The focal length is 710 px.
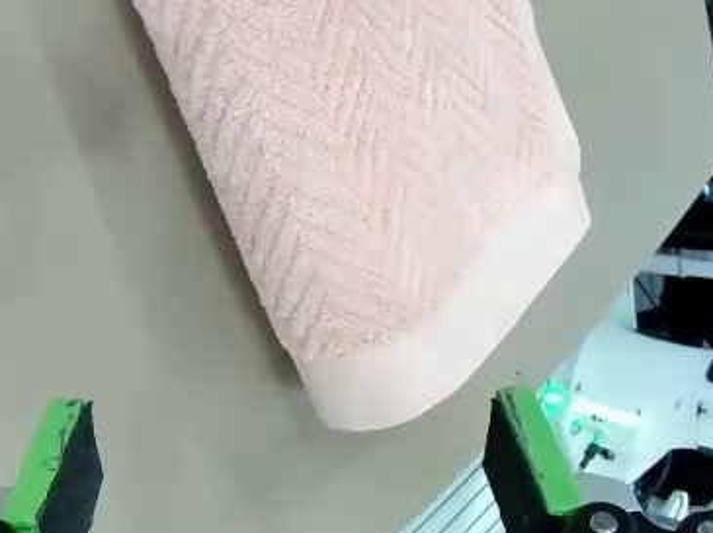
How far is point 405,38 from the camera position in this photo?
0.269 metres

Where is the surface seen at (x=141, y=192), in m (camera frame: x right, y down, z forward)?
(-0.082, -0.028, 0.261)

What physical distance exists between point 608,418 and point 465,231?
0.546 metres

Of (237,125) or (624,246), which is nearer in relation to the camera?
(237,125)

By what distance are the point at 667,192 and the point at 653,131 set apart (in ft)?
0.211

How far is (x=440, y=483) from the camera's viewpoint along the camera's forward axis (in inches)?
16.30

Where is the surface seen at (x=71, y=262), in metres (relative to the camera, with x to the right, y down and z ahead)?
(-0.103, 0.000, 0.243)

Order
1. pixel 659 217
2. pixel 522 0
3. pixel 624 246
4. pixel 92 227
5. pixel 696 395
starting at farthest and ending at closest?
pixel 696 395 > pixel 659 217 > pixel 624 246 > pixel 522 0 > pixel 92 227

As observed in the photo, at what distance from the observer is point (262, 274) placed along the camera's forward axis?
0.263 m

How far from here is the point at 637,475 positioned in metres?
0.792

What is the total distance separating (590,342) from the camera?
0.791 metres

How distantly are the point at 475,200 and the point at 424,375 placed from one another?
0.078 meters

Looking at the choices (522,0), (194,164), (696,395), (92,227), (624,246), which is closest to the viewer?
(92,227)

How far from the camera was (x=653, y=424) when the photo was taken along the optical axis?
2.357ft

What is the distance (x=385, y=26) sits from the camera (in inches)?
10.25

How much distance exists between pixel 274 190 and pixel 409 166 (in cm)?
5.9

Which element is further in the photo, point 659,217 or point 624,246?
point 659,217

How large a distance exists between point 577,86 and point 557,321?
0.168 m

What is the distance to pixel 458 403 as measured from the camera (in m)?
0.417

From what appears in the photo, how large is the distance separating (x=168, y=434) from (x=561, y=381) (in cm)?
58.7

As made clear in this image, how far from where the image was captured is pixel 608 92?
0.527 meters

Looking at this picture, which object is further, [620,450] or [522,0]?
[620,450]

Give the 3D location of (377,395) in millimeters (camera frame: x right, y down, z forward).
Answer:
(9, 52, 281)
